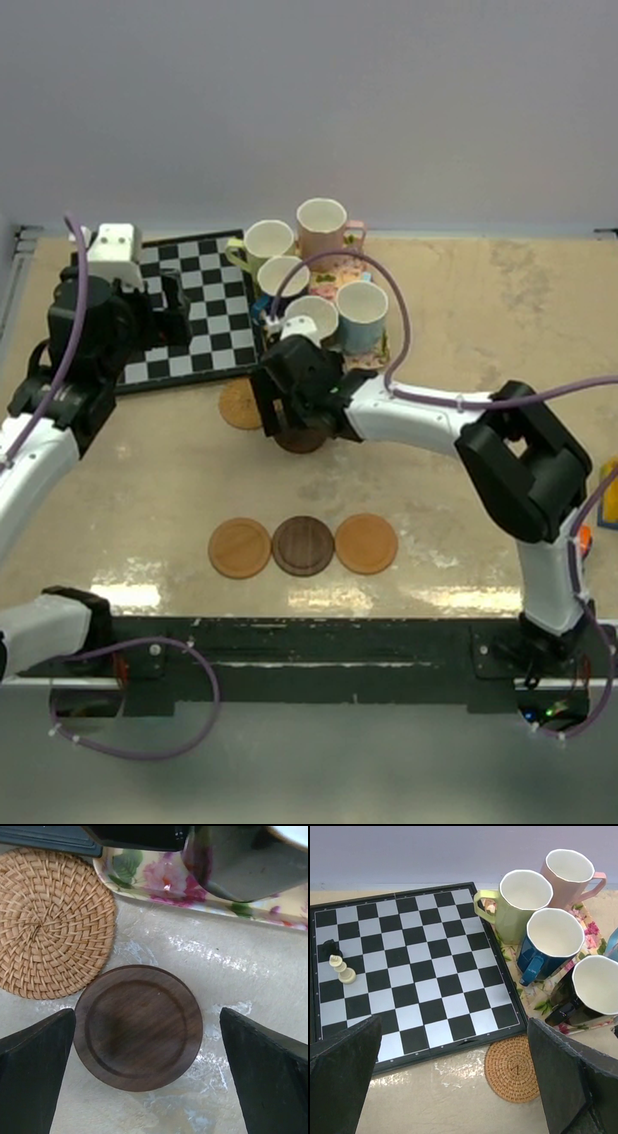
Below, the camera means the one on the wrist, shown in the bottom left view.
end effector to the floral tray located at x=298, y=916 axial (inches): 2.4
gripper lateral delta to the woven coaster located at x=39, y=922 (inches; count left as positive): 2.8
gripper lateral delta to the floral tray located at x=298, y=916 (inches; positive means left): -4.0
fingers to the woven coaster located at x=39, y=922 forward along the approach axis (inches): 2.1
